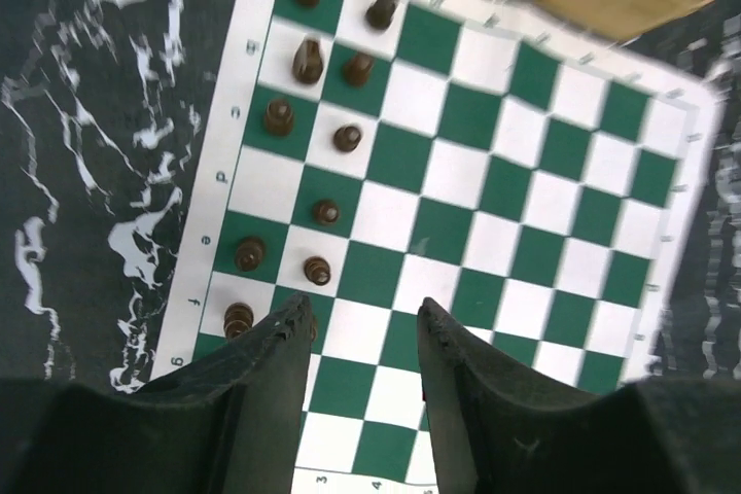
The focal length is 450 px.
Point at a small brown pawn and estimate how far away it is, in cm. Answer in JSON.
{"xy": [306, 59], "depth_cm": 23.1}
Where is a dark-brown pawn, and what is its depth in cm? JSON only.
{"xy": [279, 117], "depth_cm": 24.8}
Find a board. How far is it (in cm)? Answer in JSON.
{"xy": [515, 187], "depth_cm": 29.1}
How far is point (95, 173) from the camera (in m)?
0.24
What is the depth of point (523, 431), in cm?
4.6
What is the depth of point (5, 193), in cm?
23.2
